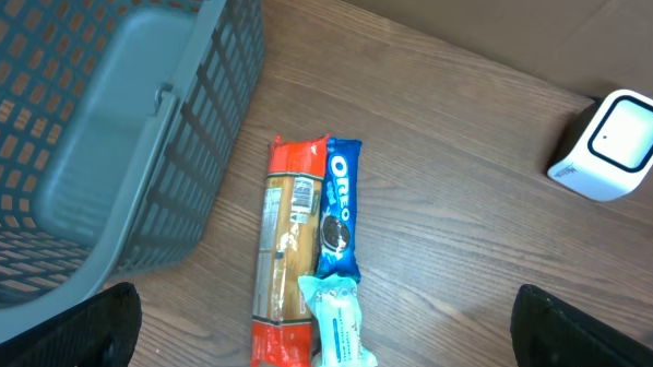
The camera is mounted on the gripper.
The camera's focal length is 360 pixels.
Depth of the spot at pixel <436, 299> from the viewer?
The depth is 47.1cm.
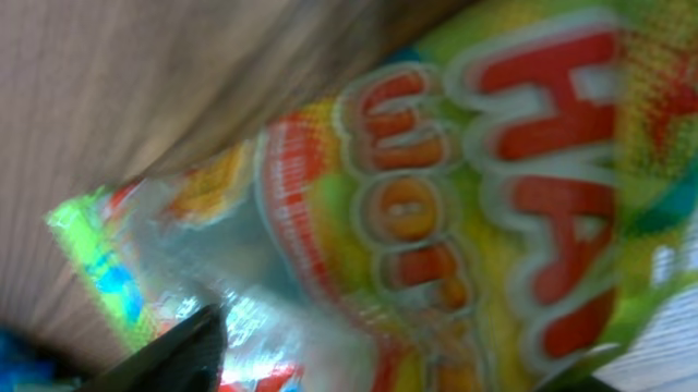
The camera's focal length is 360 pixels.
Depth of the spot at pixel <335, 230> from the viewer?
The depth is 8.3cm.
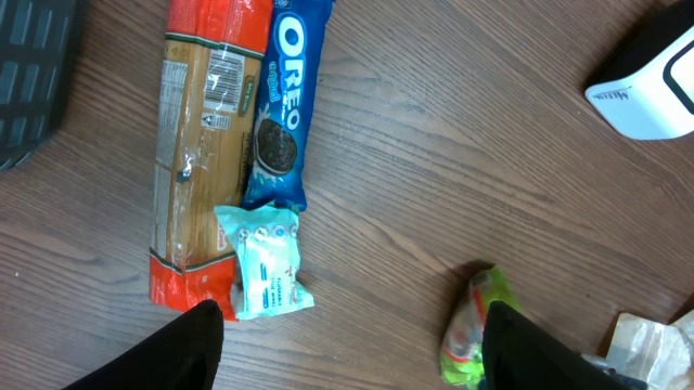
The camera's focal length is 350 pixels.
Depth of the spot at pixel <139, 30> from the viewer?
The depth is 29.1cm.
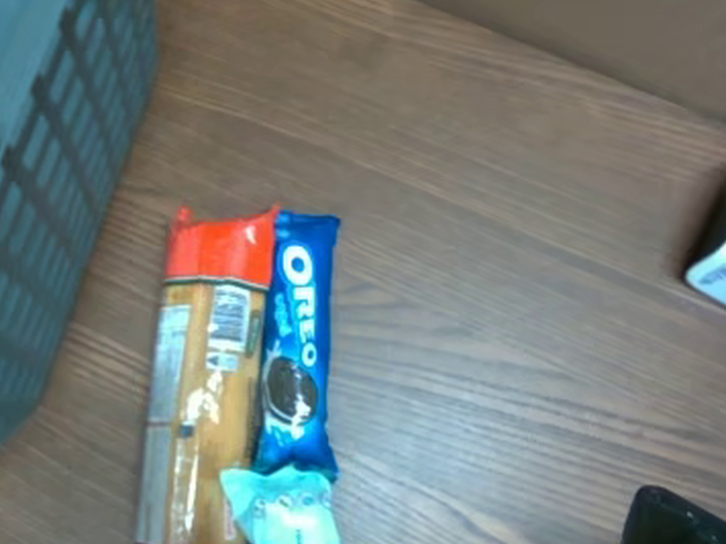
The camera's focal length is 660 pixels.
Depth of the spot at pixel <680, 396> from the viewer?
The depth is 52.7cm.
